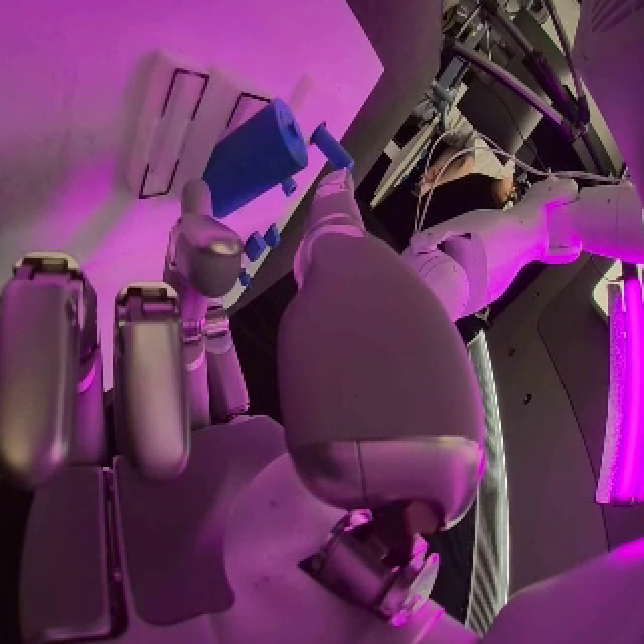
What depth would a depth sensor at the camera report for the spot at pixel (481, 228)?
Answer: 34.1 centimeters or so.
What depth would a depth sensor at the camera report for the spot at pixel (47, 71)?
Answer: 3.5 centimeters or so.
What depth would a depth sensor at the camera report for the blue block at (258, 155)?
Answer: 11.0 centimeters or so.
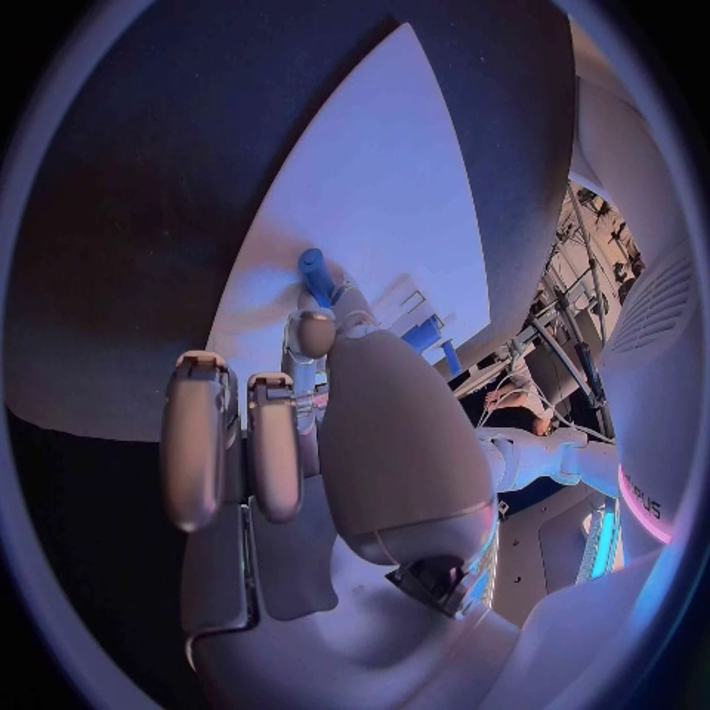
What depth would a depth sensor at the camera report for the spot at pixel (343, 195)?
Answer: 8.5 centimeters or so.
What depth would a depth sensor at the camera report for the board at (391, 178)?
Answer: 8.4 centimeters or so.
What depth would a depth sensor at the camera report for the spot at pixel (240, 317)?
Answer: 11.8 centimeters or so.
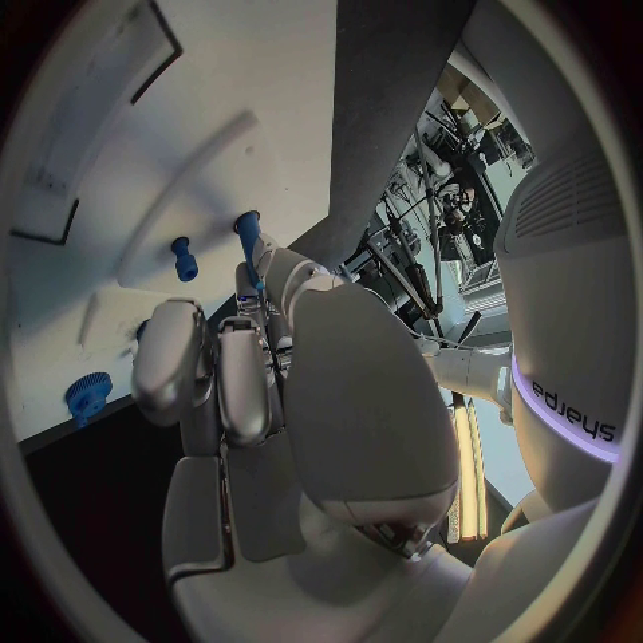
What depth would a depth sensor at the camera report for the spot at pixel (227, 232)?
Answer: 11.7 centimeters or so.
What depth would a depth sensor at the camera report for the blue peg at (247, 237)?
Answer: 11.3 centimeters or so.
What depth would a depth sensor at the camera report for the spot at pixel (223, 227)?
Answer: 11.0 centimeters or so.
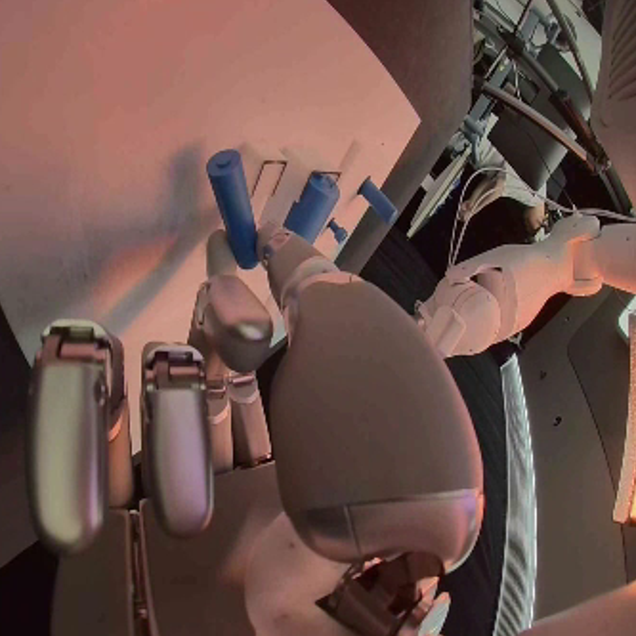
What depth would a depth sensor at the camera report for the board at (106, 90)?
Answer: 4.5 centimeters or so.
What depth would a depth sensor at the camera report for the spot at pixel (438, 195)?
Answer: 143.5 centimeters or so.
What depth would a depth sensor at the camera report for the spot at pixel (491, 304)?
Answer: 31.8 centimeters or so.
